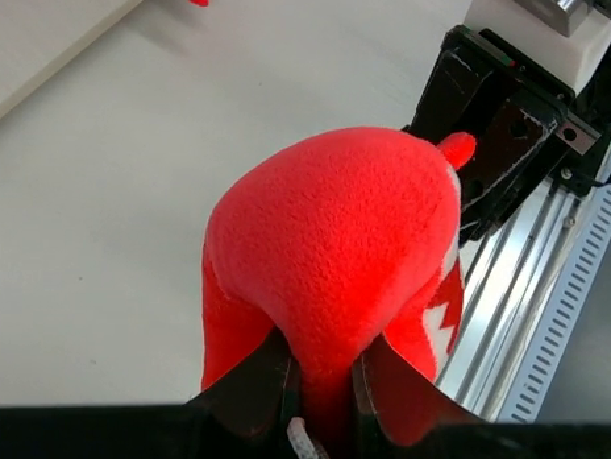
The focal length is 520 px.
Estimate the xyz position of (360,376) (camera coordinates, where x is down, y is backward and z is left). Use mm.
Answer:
(26, -90, -10)

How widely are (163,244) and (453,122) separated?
0.326 meters

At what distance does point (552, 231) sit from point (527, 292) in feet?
0.244

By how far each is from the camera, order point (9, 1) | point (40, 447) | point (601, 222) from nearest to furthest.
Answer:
point (40, 447) → point (9, 1) → point (601, 222)

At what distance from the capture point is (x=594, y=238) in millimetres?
555

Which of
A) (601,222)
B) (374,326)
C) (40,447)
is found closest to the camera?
(40,447)

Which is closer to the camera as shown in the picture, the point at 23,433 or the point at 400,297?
the point at 23,433

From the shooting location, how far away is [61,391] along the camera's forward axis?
448 millimetres

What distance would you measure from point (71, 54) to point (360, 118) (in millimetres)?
271

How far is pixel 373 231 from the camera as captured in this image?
0.367ft

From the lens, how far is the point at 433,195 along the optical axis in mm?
123

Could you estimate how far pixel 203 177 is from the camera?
1.635 ft

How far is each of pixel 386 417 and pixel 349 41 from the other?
52.9 centimetres

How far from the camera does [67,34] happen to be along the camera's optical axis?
17.19 inches

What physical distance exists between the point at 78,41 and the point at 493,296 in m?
0.454

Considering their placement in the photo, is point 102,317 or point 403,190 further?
point 102,317

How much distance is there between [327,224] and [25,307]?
0.430 m

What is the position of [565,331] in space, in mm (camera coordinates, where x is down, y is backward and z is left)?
(108, -531, -277)

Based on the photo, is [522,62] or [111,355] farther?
[111,355]

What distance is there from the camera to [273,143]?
51.5cm

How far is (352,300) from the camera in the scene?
0.336 feet

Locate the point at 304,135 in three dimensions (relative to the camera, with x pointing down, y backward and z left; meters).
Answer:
(-0.094, -0.522, 0.000)

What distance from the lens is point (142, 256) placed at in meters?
0.477
